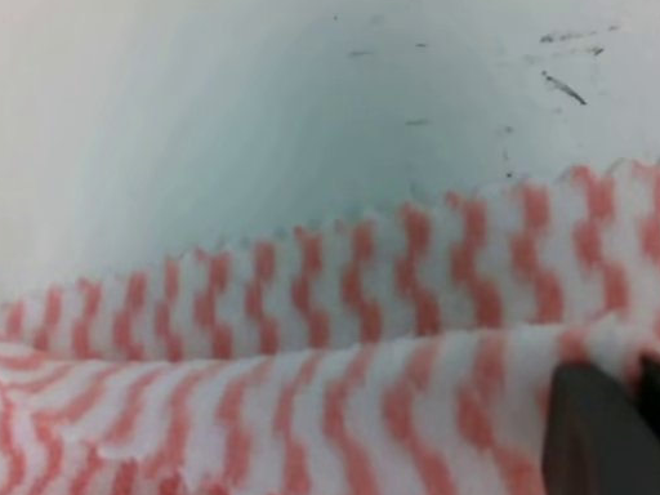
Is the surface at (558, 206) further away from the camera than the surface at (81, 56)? no
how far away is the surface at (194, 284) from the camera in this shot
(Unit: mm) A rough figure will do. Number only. 210
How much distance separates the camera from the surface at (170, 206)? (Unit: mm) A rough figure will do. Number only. 222
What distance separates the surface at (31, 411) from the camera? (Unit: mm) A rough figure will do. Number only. 200
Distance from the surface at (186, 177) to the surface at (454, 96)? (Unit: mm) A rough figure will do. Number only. 78
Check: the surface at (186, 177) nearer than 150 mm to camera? no
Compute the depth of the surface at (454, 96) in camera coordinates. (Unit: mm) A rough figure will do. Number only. 200
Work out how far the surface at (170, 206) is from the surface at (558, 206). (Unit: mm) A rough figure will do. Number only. 106
